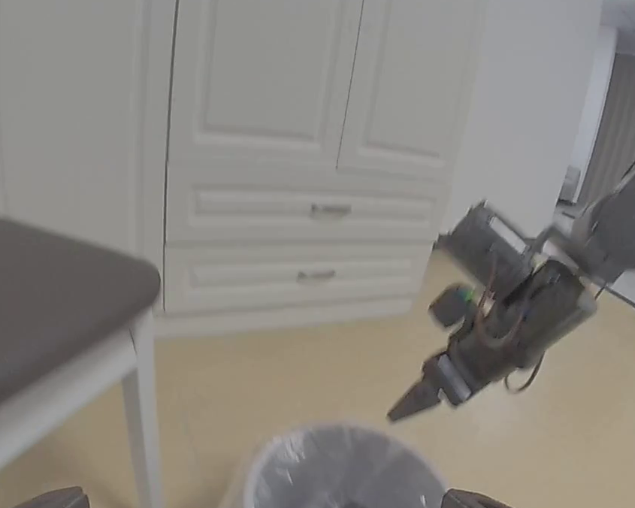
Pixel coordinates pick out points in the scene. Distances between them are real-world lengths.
how far is it the spot at pixel (72,73) to the spot at pixel (65,80)
A rough figure will do. Write numbers in words.
two centimetres
How much is the distance from the spot at pixel (575,367) to the spot at pixel (479,359)? A rough figure will do. Write numbers in words.
one hundred sixteen centimetres
How far does the spot at pixel (575,367) lie from the point of view of this shot? A rough figure will do. Write numbers in words.
one hundred sixteen centimetres
